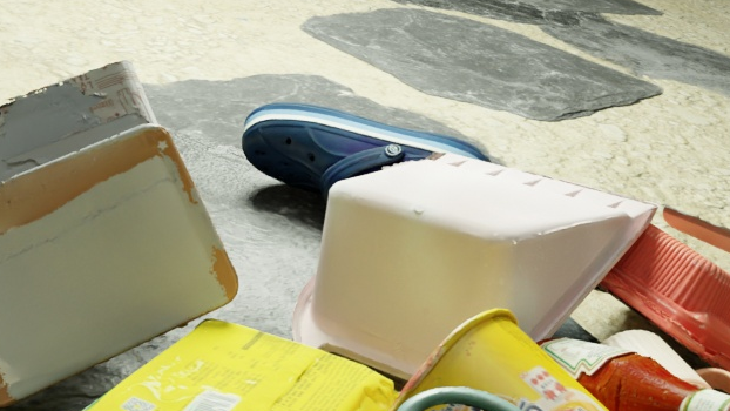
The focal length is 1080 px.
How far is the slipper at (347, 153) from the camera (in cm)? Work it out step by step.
Edges: (257, 109), (487, 159)
Actual span across the view ~ 22.7 cm
Apparent span = sqrt((487 - 257)**2 + (159 - 109)**2) = 235 px
Distance from the camera = focal length * actual span / apparent span = 1080 * 22.7 / 235 = 104.3 cm
